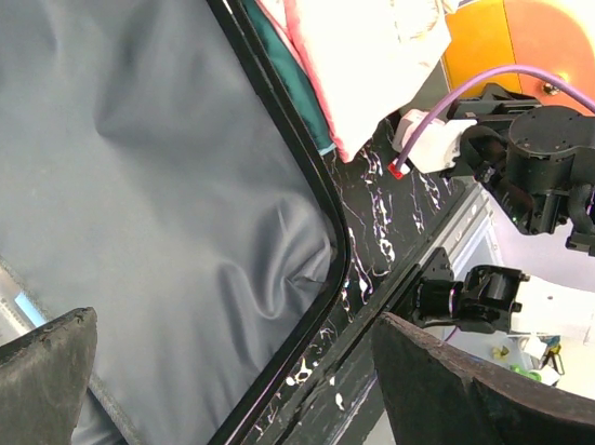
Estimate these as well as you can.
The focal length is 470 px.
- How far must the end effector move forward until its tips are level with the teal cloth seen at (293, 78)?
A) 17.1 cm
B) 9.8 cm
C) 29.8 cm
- C
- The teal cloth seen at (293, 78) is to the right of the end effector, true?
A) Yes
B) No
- A
